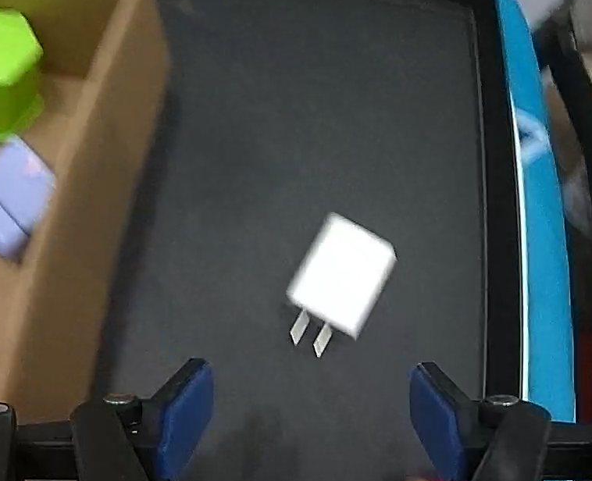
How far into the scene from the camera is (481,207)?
32.3 cm

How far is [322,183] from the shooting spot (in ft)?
1.04

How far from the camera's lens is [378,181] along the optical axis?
0.32m

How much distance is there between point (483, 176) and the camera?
328 mm

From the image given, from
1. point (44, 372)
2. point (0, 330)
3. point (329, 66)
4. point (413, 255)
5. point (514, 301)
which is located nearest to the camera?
point (44, 372)

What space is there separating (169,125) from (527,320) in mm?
218

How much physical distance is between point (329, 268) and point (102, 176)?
0.12 meters

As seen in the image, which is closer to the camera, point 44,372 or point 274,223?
point 44,372

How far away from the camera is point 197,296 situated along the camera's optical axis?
0.29 meters

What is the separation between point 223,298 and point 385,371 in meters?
0.09

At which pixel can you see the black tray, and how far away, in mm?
(294, 94), 331 mm

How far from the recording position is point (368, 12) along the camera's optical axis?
0.36 m

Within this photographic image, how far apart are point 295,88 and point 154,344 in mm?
165

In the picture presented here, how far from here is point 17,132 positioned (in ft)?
0.95

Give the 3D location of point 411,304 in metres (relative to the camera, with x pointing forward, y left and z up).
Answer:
(0.301, -0.060, -0.034)

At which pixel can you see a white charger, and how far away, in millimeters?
(345, 285), 279 millimeters

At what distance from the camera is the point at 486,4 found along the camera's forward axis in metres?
0.35

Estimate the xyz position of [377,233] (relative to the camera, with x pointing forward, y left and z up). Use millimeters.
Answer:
(311, -44, 4)

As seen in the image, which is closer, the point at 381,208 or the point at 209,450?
the point at 209,450
